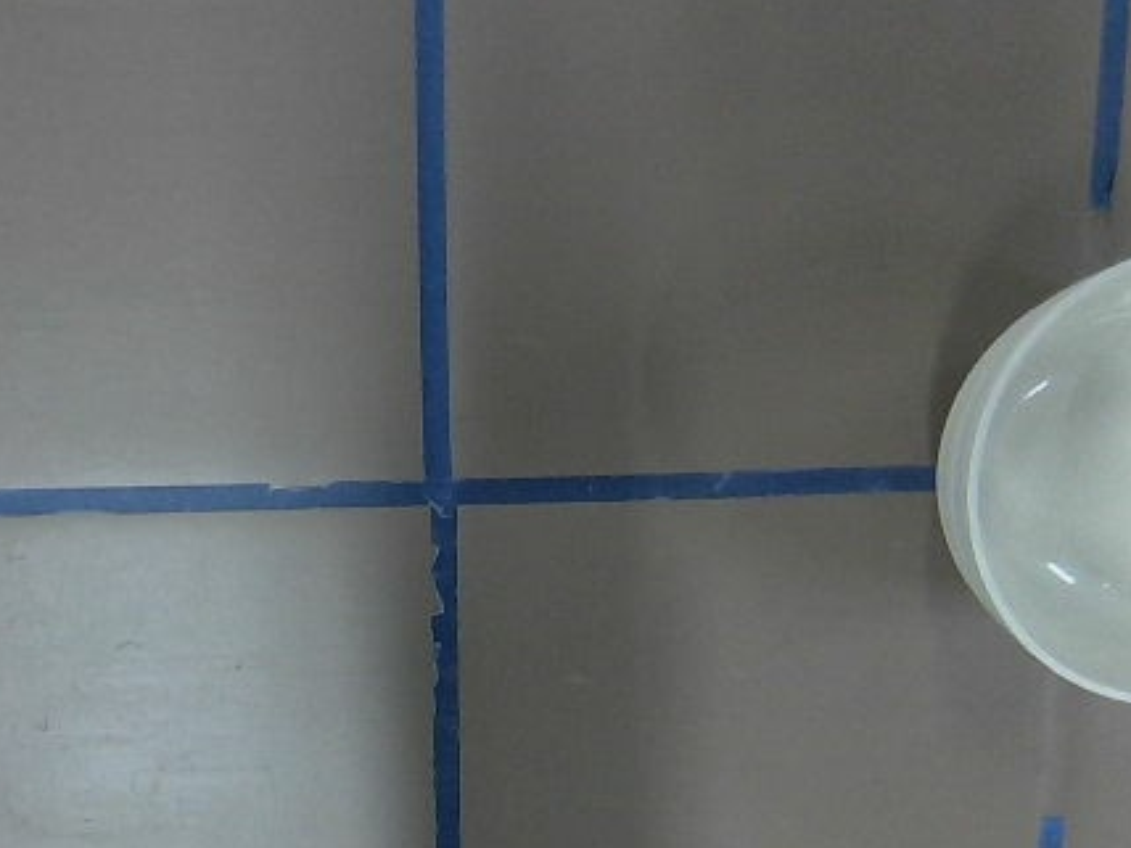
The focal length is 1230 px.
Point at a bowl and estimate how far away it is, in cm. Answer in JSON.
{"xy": [1082, 453], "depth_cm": 46.2}
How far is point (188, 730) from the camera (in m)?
0.467
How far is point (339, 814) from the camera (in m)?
0.475
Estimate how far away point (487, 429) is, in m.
0.452
